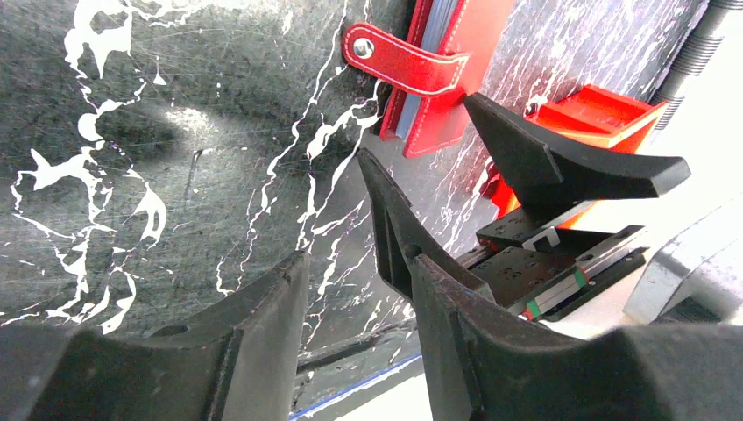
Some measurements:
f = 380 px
the card holder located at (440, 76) L-R distance from jaws: right by 4.2 cm
the card holder forward offset from the fingertips along the gripper's axis: 10.2 cm
